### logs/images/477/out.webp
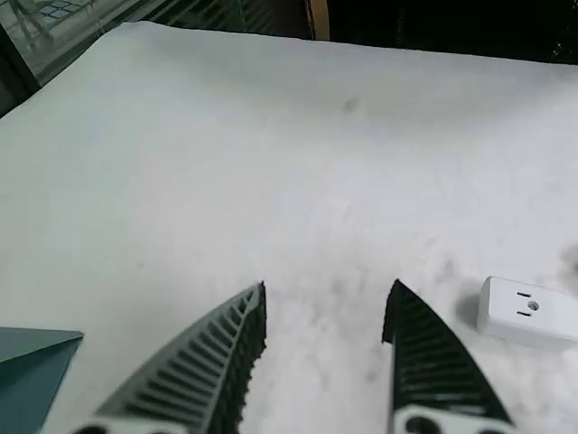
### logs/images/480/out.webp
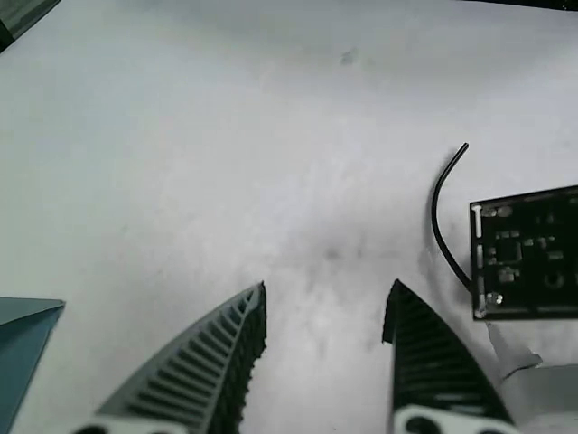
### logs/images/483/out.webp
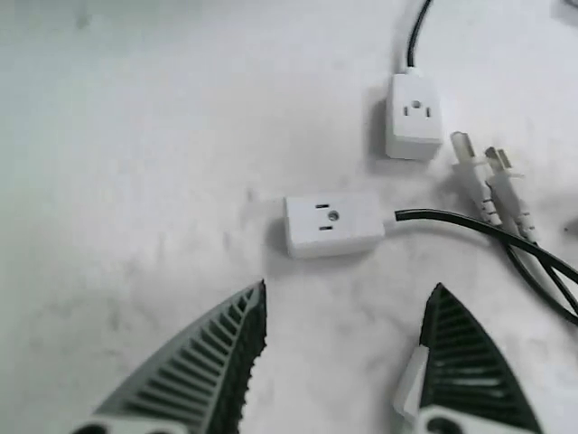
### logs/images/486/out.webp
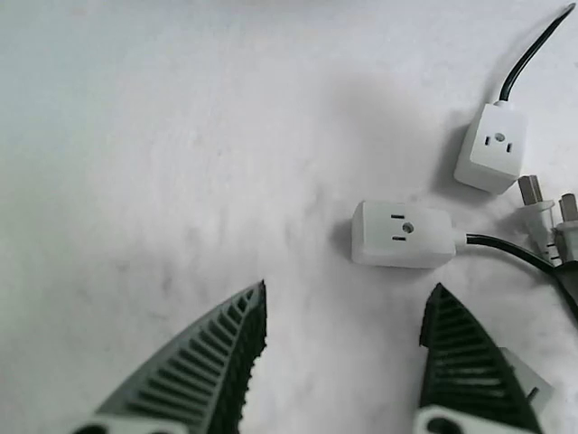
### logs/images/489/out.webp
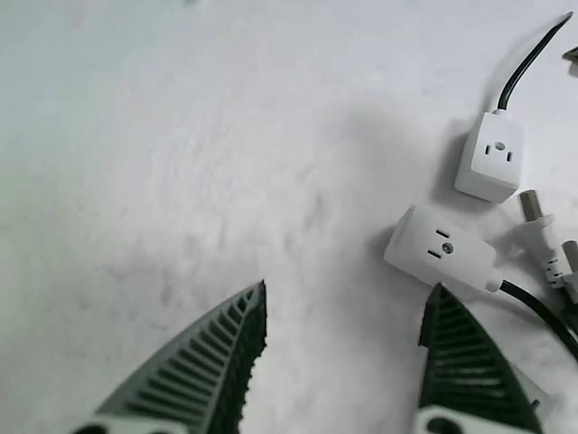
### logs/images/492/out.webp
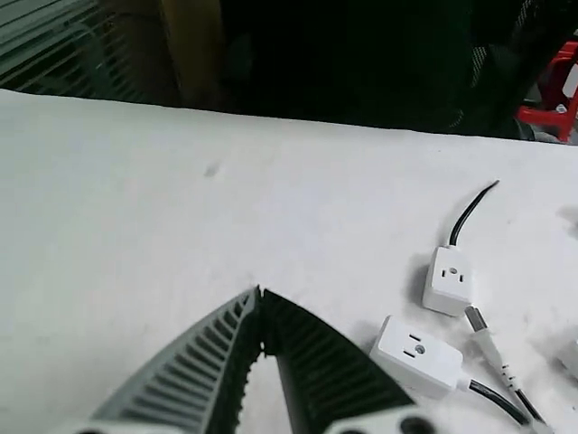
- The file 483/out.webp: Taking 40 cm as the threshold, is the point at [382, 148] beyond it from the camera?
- No.
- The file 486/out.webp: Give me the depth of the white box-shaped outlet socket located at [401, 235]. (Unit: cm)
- Approx. 20.3 cm.
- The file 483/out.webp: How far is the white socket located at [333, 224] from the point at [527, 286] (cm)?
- Approx. 10.5 cm.
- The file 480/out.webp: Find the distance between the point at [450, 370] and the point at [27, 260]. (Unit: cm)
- Approx. 27.7 cm.
